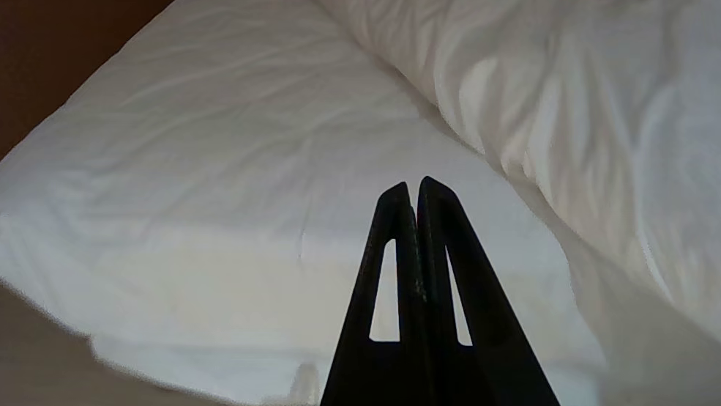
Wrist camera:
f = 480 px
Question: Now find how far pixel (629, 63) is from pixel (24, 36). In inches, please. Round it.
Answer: Roughly 64 in in a straight line.

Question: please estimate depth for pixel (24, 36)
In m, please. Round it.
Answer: 1.43 m.

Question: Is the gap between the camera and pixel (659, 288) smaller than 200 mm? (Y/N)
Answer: N

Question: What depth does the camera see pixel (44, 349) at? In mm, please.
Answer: 990 mm or so.

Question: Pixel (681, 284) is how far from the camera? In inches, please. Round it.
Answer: It's roughly 13 in from the lens.

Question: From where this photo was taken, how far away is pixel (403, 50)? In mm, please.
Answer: Roughly 581 mm from the viewpoint.

